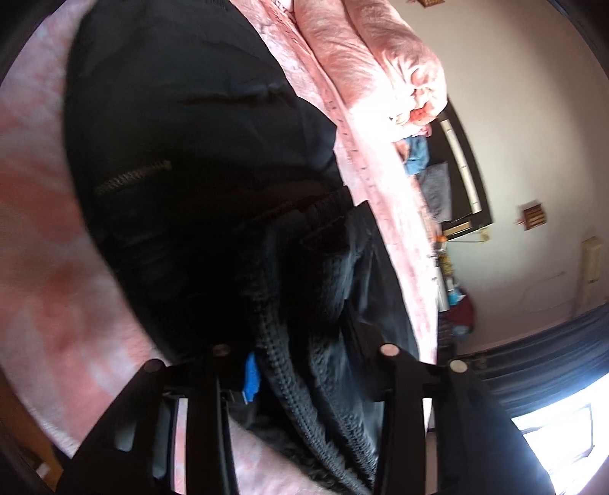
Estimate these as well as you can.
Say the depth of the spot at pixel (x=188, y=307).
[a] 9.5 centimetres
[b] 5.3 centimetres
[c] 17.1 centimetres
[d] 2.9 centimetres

a

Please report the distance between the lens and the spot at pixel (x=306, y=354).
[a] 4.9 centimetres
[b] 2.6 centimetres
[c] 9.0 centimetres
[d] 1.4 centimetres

c

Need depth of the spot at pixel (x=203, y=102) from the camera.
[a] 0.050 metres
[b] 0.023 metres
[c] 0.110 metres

c

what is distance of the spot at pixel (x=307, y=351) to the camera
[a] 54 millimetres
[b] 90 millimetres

b

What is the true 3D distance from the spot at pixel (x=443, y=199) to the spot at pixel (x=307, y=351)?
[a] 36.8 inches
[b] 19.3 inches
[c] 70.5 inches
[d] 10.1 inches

c

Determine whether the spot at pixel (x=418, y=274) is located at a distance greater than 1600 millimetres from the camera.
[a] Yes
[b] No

b

